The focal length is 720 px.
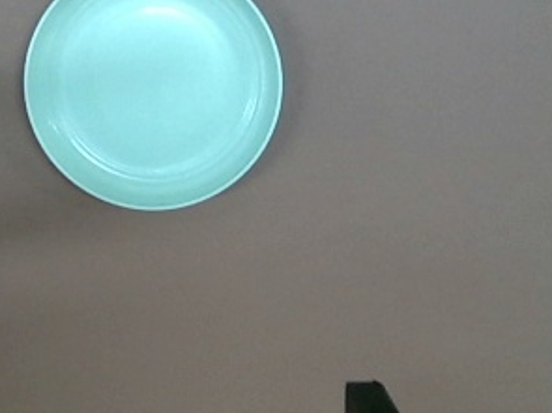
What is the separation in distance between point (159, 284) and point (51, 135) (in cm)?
15.9

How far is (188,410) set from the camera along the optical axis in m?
0.658

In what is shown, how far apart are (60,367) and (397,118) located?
0.357 m

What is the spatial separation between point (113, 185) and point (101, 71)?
92 millimetres

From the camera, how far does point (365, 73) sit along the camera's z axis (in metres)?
0.582

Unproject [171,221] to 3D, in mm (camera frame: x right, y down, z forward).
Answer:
(-88, 12, 600)

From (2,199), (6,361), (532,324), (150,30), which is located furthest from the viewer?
(532,324)

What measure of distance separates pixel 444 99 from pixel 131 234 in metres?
0.278

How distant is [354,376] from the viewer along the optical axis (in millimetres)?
668

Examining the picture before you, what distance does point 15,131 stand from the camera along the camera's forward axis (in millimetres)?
557

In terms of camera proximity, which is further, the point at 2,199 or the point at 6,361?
the point at 6,361

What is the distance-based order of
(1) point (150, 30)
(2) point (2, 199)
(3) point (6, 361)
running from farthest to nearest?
(3) point (6, 361), (2) point (2, 199), (1) point (150, 30)

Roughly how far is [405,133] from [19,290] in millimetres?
347

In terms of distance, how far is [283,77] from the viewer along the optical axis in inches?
22.56

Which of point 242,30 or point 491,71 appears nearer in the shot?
point 242,30

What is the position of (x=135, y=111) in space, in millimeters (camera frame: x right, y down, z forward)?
(-111, -75, 557)

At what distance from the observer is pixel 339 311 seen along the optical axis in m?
0.645

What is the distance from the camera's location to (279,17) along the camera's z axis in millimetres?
558

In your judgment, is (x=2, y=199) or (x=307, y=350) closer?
(x=2, y=199)

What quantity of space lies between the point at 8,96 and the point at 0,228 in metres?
0.113

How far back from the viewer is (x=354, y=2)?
0.563m

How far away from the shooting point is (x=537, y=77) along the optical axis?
1.981ft

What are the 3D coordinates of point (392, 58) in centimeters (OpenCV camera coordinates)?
(9.1, -11.8, 58.1)
